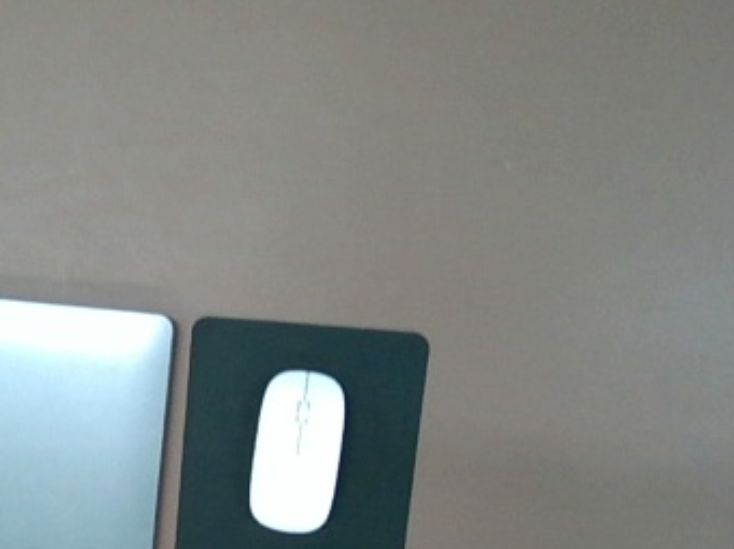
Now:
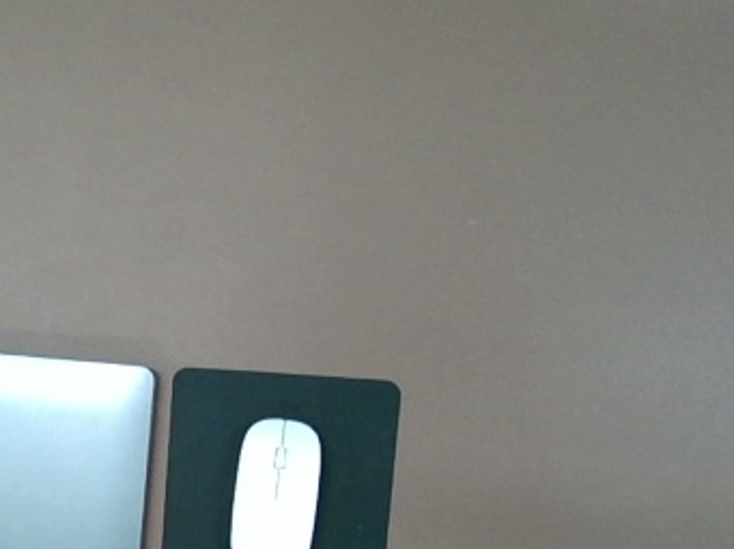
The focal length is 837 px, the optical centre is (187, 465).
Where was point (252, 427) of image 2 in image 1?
[274, 379]
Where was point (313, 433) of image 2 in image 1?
[337, 386]
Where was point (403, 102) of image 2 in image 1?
[441, 34]
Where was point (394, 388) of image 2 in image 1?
[423, 340]
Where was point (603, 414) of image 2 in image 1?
[641, 370]
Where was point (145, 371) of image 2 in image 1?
[163, 320]
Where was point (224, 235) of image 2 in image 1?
[248, 177]
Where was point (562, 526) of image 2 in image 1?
[593, 486]
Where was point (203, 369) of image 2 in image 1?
[223, 318]
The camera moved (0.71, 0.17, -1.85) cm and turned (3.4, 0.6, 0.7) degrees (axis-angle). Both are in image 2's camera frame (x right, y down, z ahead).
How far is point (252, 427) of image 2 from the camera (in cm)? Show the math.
Match in image 1: (274, 379)
Lens distortion: small
Without the rotation = (274, 379) rotated by (-3.4, -0.6, -0.7) degrees = (264, 428)
Disparity in x = 264 − 252 = 12 px
Pixels from centre = 264 − 187 = 77 px
Depth = (focal length × move right − pixels from centre × move ahead) / disparity = (837 × 0.71 − 77 × (-1.85)) / 12 = (594.27 − (-142.45)) / 12 = 736.72 / 12 = 61.4 cm
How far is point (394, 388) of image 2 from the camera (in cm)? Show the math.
Match in image 1: (423, 340)
Lens distortion: small
Without the rotation = (423, 340) rotated by (-3.4, -0.6, -0.7) degrees = (411, 388)
Disparity in x = 411 − 394 = 17 px
Pixels from centre = 411 − 187 = 224 px
Depth = (focal length × move right − pixels from centre × move ahead) / disparity = (837 × 0.71 − 224 × (-1.85)) / 17 = (594.27 − (-414.4)) / 17 = 1008.67 / 17 = 59.3 cm
